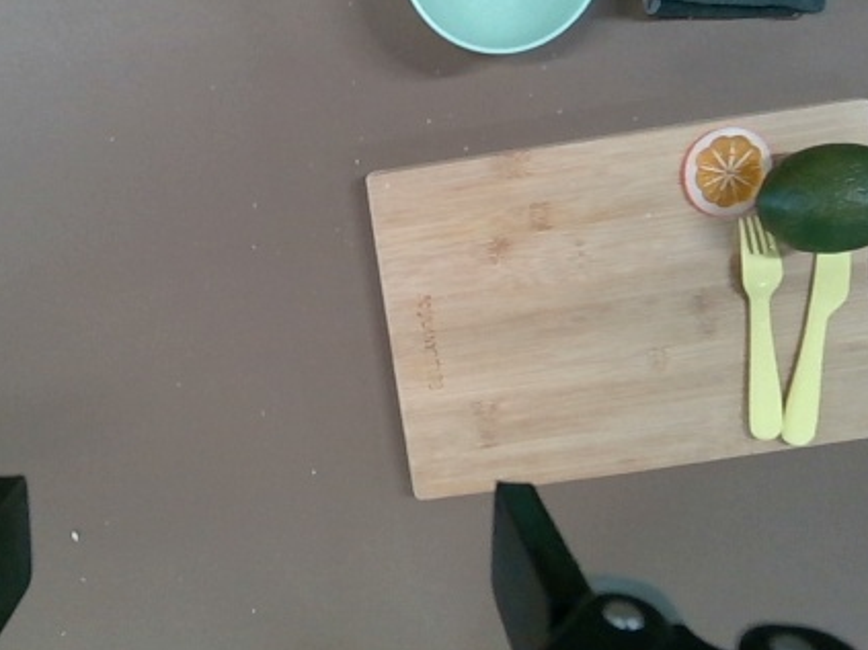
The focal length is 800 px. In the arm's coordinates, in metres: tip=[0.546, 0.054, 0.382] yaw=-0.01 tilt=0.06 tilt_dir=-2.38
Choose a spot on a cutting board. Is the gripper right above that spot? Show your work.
Cutting board: at (565, 302)
Where the gripper would land: (323, 211)
Gap right in the image ≈ 0.164 m
Gap up in the image ≈ -0.061 m
Image right, in the arm's axes = (cos(yaw), sin(yaw)) = (cos(-0.01), sin(-0.01)) = (1.000, -0.010)
Image up, in the arm's axes = (-sin(yaw), cos(yaw)) = (0.010, 1.000)
Move = gap right × image right + gap up × image up = 0.164 × (1.000, -0.010) + (-0.061) × (0.010, 1.000) = (0.163, -0.063) m
New position = tip + move = (0.546, 0.054) + (0.163, -0.063) = (0.709, -0.009) m
Distance to move = √(0.163² + (-0.063)²) = 0.175 m
Lined up (within 0.02 m)? 0.175 ≥ 0.02, so no
